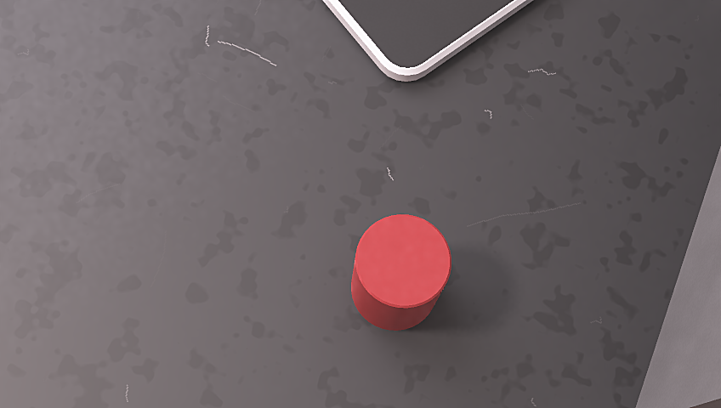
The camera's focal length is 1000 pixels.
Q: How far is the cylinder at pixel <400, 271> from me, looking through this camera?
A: 28.5 centimetres.
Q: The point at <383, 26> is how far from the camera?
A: 34.0 centimetres.
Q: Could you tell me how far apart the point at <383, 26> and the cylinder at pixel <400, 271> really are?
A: 9.7 centimetres.
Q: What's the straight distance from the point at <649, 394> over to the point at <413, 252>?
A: 8.6 centimetres.
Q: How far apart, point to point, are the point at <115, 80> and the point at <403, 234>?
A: 11.9 centimetres.
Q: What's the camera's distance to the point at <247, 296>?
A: 31.8 centimetres.
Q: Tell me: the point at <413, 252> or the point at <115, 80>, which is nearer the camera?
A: The point at <413, 252>.
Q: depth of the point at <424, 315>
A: 30.9 centimetres.
